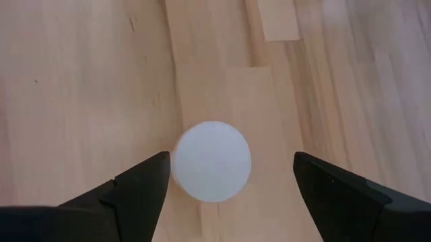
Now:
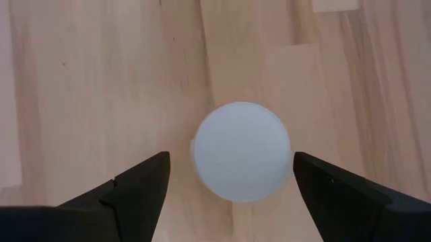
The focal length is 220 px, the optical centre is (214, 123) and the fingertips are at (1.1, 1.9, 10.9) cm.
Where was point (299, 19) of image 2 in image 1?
[254, 47]
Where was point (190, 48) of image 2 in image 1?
[161, 70]
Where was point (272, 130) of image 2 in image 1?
[235, 144]
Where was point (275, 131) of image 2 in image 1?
[238, 145]
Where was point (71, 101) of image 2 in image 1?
[43, 115]
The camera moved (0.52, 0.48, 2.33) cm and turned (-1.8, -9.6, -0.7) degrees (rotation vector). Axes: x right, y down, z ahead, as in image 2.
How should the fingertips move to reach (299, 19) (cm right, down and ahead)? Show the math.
Same point in image 1: (254, 47)
Lens distortion: small
Corrected for the turn = (254, 47) rotated by (1.8, 9.6, 0.7) degrees = (295, 36)
Shift in y = 36 − 19 = 17 px
Pixels from centre = 36 − 123 = -87 px
Depth = (focal length × move down − pixels from centre × move ahead) ÷ shift = (220 × 0.48 − (-87) × 2.33) ÷ 17 = (105.6 − (-202.71)) ÷ 17 = 308.31 ÷ 17 = 18.1 cm
Right of the camera = (x − centre x) × depth ÷ focal length = (299 − 214) × 18.1 ÷ 220 = 7.0 cm
Down from the camera = (y − centre y) × depth ÷ focal length = (19 − 123) × 18.1 ÷ 220 = -8.6 cm
From the fingertips = (right, down, depth) − fingertips = (7.0, -8.6, 18.1) − (1.1, 1.9, 10.9) = (5.9, -10.5, 7.2) cm
Is that point where the fingertips would close? no
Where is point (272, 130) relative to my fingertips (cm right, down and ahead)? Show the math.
Same point in image 1: (235, 144)
Lens distortion: small
Corrected for the turn = (235, 144) rotated by (1.8, 9.6, 0.7) degrees = (273, 138)
Shift in y = 138 − 130 = 8 px, too small to triangulate
Depth by eye ≈ 10.0 cm
Right of the camera = (x − centre x) × depth ÷ focal length = (272 − 214) × 10.0 ÷ 220 = 2.6 cm
Down from the camera = (y − centre y) × depth ÷ focal length = (130 − 123) × 10.0 ÷ 220 = 0.3 cm
From the fingertips = (right, down, depth) − fingertips = (2.6, 0.3, 10.0) − (1.1, 1.9, 10.9) = (1.5, -1.6, -0.9) cm
Is that point where the fingertips would close? maybe
